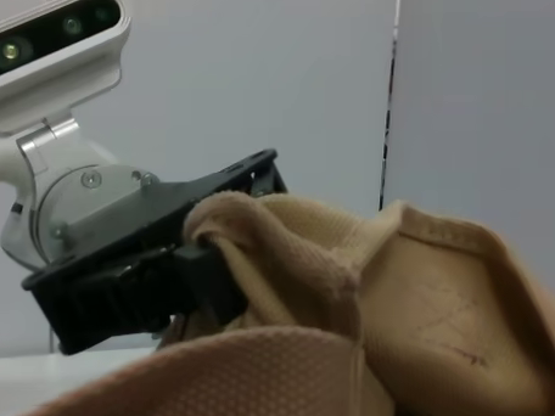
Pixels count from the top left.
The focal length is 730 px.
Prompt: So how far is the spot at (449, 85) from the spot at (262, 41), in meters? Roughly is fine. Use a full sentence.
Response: The straight-line distance between the spot at (449, 85) and the spot at (262, 41) is 0.21m.

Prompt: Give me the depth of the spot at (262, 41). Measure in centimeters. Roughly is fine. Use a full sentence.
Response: The spot at (262, 41) has a depth from the camera of 84cm.

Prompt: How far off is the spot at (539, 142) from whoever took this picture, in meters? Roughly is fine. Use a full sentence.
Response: The estimated depth of the spot at (539, 142) from the camera is 0.69m.

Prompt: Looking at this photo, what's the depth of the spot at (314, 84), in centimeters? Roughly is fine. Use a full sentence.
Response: The camera is separated from the spot at (314, 84) by 87cm.

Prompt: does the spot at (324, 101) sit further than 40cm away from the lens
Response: Yes.

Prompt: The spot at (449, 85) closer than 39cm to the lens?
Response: No.

